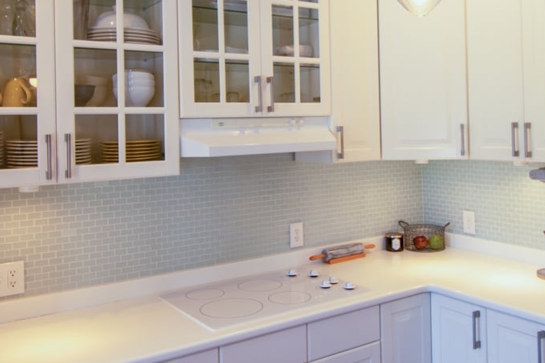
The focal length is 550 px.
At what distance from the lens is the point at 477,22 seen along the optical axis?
2.37 m

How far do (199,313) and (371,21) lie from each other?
5.02ft

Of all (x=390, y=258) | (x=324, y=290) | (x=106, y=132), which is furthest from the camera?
(x=390, y=258)

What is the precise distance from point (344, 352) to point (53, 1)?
5.42 feet

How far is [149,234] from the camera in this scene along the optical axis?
2.36m

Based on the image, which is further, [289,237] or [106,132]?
[289,237]

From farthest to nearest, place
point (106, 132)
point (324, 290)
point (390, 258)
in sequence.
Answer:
point (390, 258) > point (324, 290) > point (106, 132)

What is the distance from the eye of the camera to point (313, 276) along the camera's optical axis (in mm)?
2545

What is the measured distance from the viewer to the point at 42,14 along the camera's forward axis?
1809 mm

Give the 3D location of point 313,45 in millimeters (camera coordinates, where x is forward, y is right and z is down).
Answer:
(2400, 182, -607)

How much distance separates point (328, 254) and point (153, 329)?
1.06m

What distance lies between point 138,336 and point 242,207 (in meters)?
0.83

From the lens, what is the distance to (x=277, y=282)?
8.17 feet

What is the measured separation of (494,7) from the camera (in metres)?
2.30

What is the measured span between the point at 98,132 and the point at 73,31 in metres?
0.35

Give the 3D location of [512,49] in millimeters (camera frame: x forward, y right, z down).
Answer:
(2243, 1017, -556)

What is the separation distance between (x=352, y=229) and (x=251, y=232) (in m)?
0.63

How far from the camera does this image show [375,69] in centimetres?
259

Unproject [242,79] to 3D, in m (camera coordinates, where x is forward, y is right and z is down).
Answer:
(2.20, -0.12, -0.41)

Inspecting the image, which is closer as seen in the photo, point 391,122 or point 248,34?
point 248,34

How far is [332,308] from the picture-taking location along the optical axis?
2142 millimetres

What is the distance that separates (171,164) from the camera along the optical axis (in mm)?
2075
